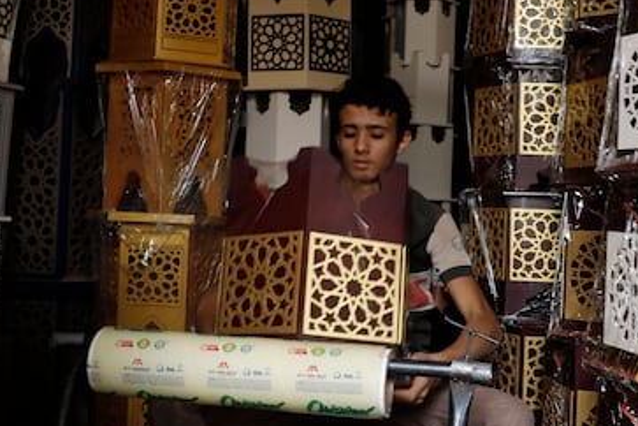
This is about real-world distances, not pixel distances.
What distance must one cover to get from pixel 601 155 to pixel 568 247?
1.59 feet

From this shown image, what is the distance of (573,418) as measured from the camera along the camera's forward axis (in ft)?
6.86

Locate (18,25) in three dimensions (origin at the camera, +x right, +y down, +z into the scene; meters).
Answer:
(-0.95, -0.60, 2.98)

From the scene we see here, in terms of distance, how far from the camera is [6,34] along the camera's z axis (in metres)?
2.75

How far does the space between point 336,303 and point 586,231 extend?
2.38 ft

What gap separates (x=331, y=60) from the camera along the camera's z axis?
333cm

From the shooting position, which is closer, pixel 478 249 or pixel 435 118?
pixel 478 249

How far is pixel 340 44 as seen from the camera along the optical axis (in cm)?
336

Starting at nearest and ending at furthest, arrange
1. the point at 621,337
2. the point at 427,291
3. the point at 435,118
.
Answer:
the point at 621,337 < the point at 427,291 < the point at 435,118

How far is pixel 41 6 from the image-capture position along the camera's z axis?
2.99m

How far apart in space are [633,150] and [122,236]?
1.67m

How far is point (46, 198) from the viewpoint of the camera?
9.87 feet

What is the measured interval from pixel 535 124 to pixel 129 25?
131cm

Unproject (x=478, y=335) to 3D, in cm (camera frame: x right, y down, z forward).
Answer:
(37, 28, 211)

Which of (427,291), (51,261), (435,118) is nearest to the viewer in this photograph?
(427,291)

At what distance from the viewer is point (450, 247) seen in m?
2.40

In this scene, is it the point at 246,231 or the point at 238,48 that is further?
the point at 238,48

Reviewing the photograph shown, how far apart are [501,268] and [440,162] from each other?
1.19 m

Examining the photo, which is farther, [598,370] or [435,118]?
[435,118]

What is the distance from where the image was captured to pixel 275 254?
178cm

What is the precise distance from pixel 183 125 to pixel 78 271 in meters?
0.63

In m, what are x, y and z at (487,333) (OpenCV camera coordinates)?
(0.43, 0.30, 2.31)

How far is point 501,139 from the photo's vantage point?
8.45ft
